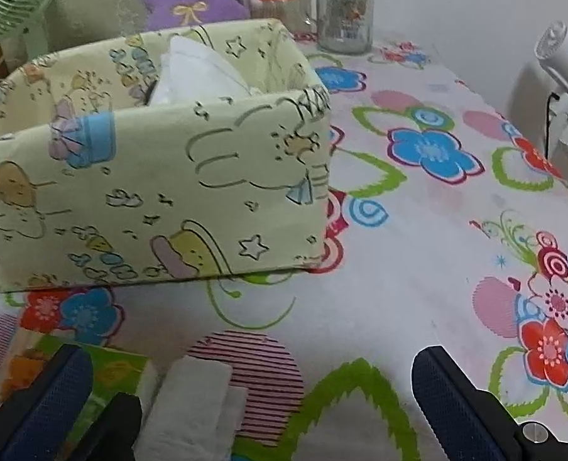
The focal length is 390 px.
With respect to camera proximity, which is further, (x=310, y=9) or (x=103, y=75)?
(x=310, y=9)

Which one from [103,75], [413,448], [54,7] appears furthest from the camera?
[54,7]

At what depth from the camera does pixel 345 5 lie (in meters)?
0.438

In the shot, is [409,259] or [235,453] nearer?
[235,453]

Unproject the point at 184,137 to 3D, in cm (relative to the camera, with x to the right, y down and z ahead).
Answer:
(-3.6, -3.4, 13.7)

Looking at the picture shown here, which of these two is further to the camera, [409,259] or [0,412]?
[409,259]

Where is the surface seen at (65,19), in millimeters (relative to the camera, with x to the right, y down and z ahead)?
(-360, -363, 509)

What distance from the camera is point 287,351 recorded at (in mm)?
167

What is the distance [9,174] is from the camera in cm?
13.0

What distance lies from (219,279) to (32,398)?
0.128m

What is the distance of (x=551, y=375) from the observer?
147mm

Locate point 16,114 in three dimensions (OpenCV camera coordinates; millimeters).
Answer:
(-177, -80, 207)

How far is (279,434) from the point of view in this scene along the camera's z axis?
0.138m

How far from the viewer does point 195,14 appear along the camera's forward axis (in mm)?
434

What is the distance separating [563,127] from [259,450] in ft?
2.399

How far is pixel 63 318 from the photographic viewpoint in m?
0.178

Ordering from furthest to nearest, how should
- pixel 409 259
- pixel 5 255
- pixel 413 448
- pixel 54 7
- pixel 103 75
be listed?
pixel 54 7, pixel 103 75, pixel 409 259, pixel 5 255, pixel 413 448

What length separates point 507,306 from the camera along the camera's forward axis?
179 mm

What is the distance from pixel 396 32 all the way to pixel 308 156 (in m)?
0.579

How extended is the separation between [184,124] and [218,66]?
0.343 ft

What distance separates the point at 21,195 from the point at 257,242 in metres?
0.110

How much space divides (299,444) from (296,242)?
91 millimetres

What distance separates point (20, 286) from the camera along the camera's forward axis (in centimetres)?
17.9
